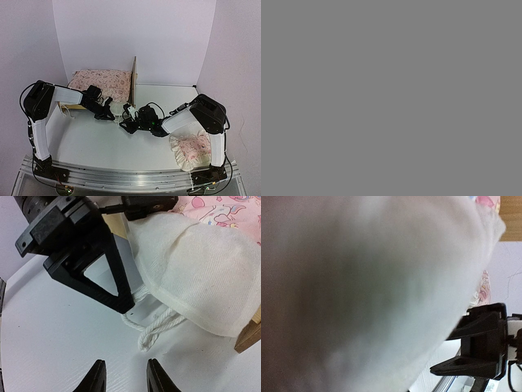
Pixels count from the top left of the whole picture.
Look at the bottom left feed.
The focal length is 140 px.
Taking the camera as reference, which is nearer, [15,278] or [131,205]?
[131,205]

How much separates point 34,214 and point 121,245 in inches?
8.02

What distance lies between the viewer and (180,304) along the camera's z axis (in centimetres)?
10.5

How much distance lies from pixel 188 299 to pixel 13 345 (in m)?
0.31

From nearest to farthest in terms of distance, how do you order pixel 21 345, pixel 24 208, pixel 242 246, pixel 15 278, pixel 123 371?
1. pixel 242 246
2. pixel 24 208
3. pixel 123 371
4. pixel 21 345
5. pixel 15 278

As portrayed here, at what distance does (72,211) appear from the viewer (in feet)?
0.25

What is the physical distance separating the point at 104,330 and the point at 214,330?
133 mm

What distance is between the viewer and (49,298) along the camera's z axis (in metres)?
0.25

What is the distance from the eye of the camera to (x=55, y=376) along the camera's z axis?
154 mm

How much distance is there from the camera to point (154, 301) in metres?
0.19

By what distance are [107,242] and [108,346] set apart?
12.4 cm

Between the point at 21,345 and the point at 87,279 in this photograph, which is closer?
the point at 87,279

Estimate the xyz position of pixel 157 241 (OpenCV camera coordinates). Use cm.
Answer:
(2.4, -4.3, 10.6)

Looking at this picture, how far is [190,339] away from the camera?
145 mm

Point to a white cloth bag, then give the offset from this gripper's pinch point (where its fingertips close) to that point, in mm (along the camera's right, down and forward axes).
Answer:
[195, 273], offset (47, -66, -6)

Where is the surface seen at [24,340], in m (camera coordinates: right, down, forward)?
(-0.197, 0.088, 0.206)

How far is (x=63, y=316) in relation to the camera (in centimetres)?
21.6

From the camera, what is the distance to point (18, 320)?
24.4 cm
